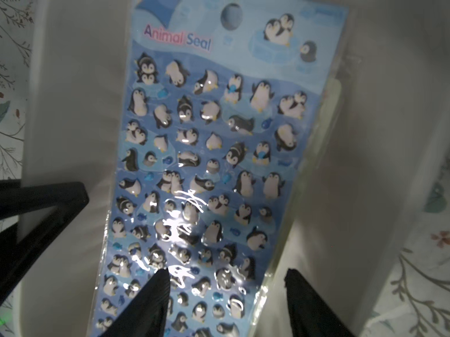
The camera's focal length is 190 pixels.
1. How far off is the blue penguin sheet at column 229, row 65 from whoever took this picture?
Roughly 8.9 cm.
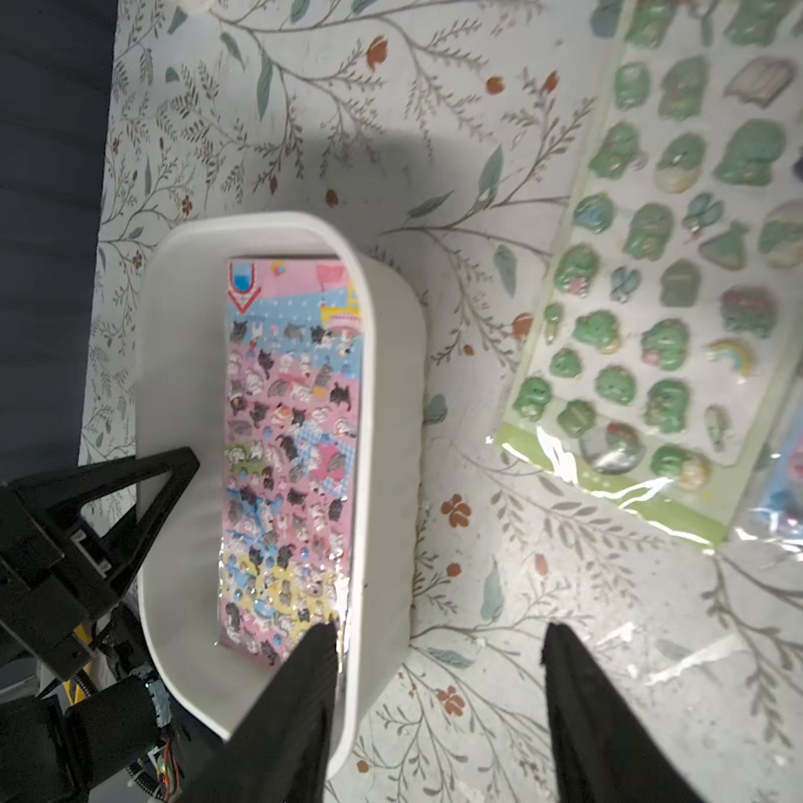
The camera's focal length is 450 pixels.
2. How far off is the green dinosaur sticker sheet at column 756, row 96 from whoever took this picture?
Roughly 15.4 cm.
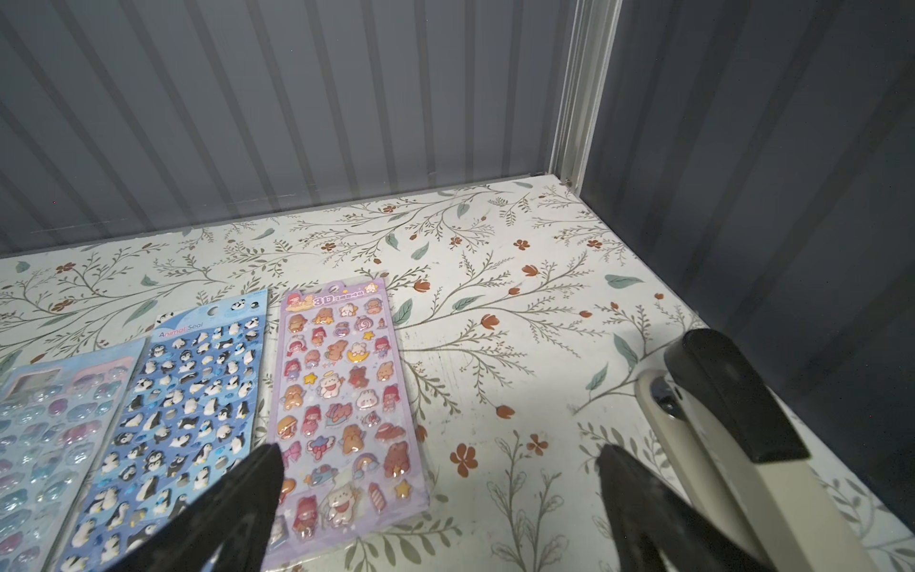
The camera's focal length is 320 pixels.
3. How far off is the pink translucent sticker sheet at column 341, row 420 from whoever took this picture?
Roughly 21.4 cm.
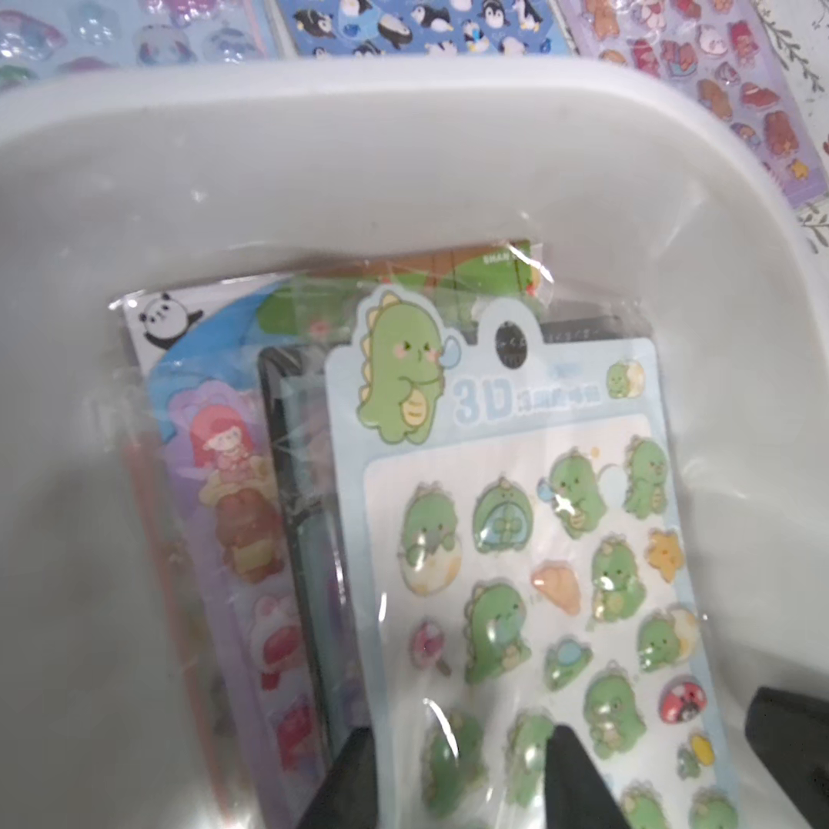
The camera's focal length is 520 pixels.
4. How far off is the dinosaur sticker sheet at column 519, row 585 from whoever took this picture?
Roughly 10.6 cm.
